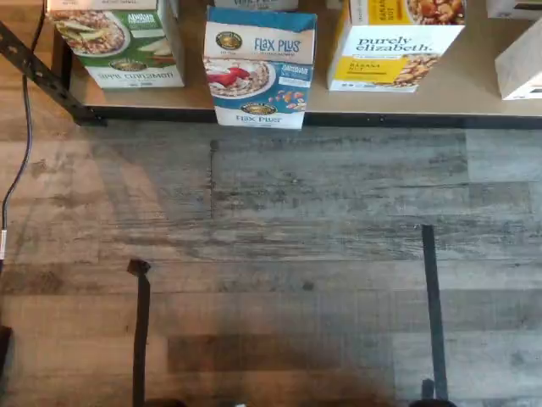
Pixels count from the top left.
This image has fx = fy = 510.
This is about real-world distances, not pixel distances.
- I'd like to know the distance between pixel (56, 368) and pixel (209, 268).
- 0.278m
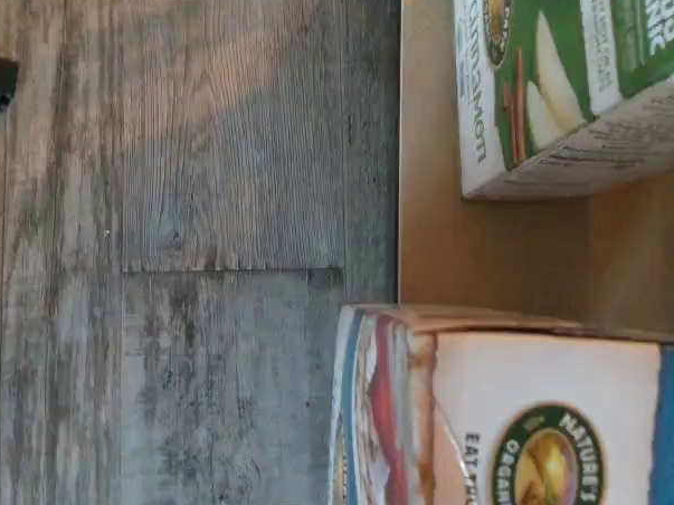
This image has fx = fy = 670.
- I'd like to know the distance between pixel (381, 394) and pixel (190, 36).
- 0.317m
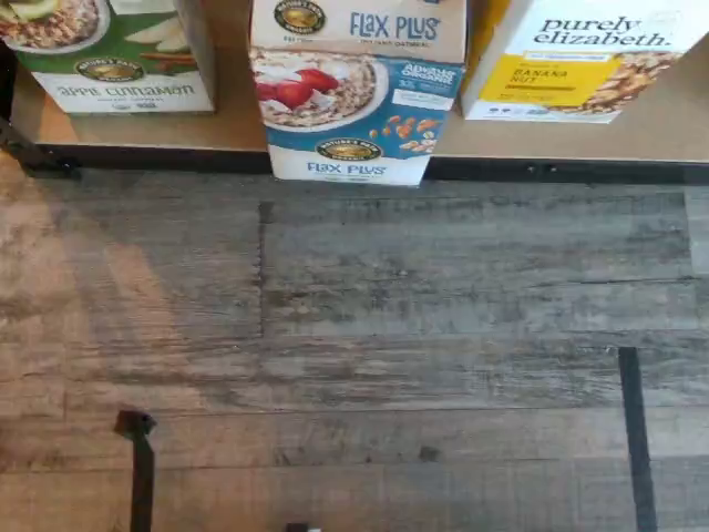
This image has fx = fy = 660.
- I'd like to know the distance between pixel (362, 296) and pixel (309, 461).
- 0.162m
